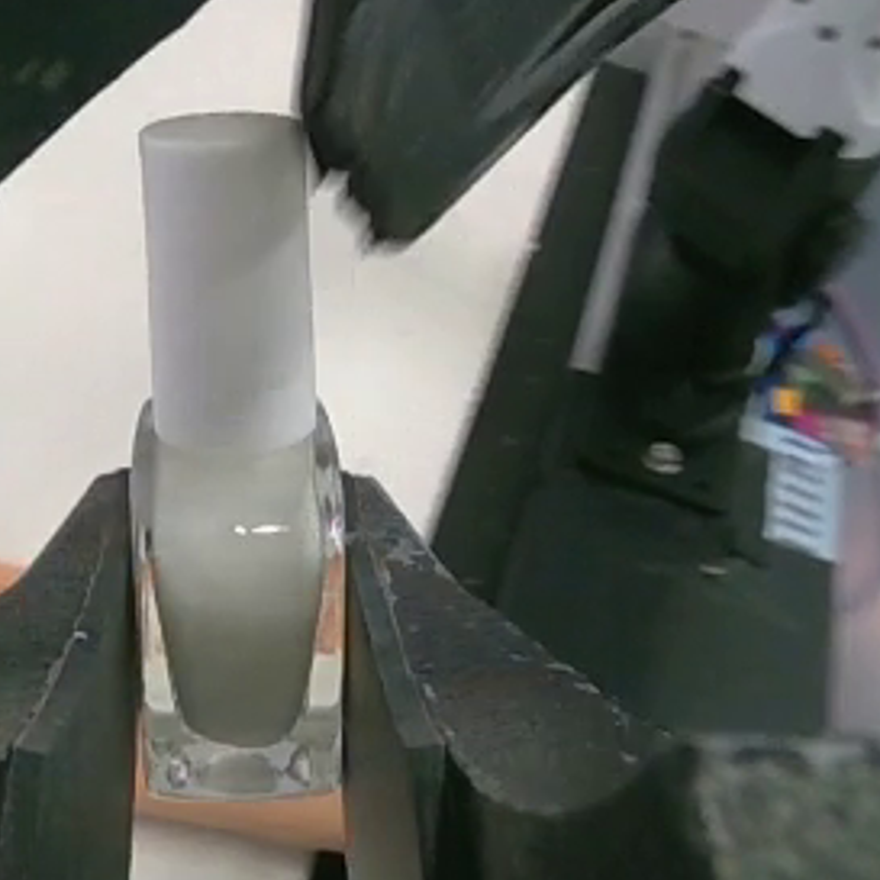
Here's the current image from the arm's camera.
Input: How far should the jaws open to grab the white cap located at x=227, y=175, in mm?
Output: Around 15 millimetres
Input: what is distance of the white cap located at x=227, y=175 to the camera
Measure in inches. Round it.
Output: Around 4 inches
